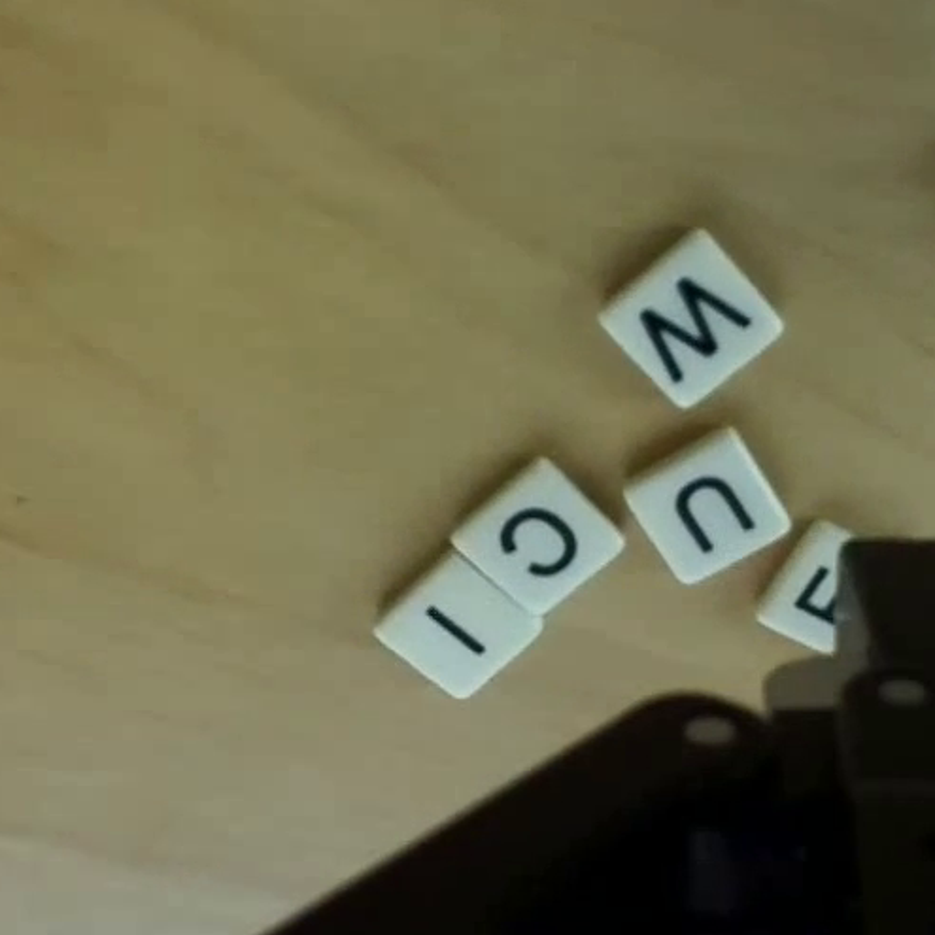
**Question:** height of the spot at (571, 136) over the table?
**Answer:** Its height is 0.0 centimeters.

